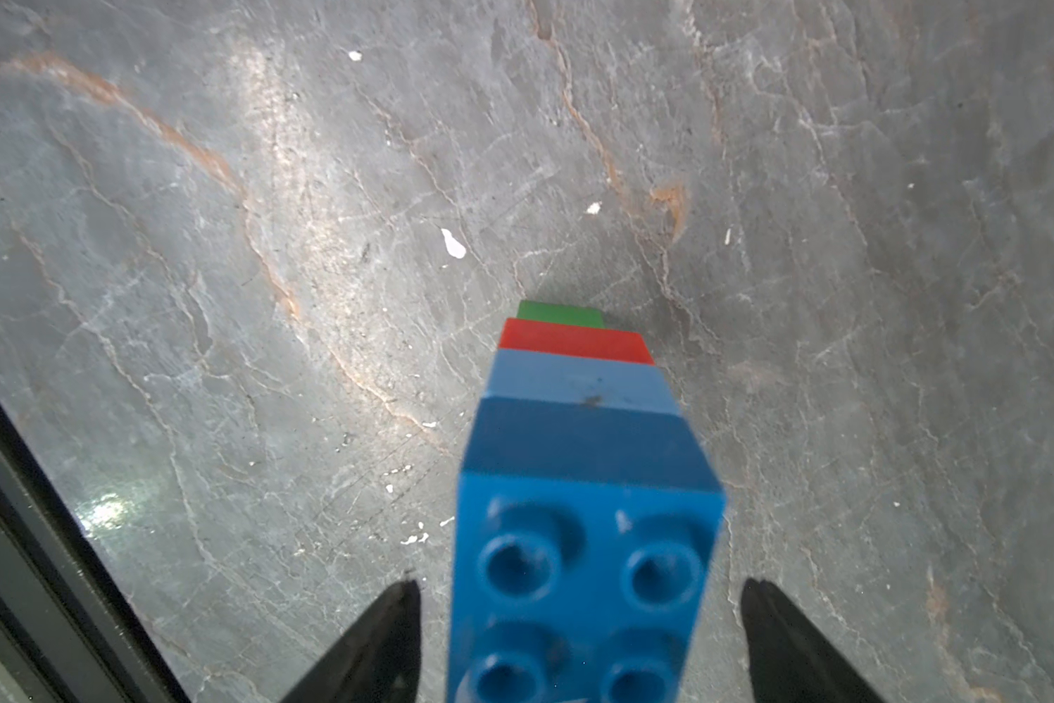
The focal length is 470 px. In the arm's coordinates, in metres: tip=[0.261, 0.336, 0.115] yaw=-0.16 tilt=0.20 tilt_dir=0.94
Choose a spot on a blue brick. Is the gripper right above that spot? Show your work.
Blue brick: pixel (589, 506)
Going straight down, the gripper lands at: (563, 390)
Error right in the image ≈ -0.003 m
Error up in the image ≈ 0.042 m (as if seen from straight overhead; perspective puts the point's pixel below the landing spot)
Image right, in the arm's axes = (cos(yaw), sin(yaw)) = (cos(-0.16), sin(-0.16)) = (0.987, -0.159)
Image up, in the arm's axes = (-sin(yaw), cos(yaw)) = (0.159, 0.987)
Move = error right × image right + error up × image up = -0.003 × (0.987, -0.159) + 0.042 × (0.159, 0.987) = (0.004, 0.042) m
Target = tip + move = (0.261, 0.336) + (0.004, 0.042) = (0.265, 0.378) m
Length of the move = √(0.004² + 0.042²) = 0.042 m
Lined up (within 0.02 m)? 0.042 ≥ 0.02, so no
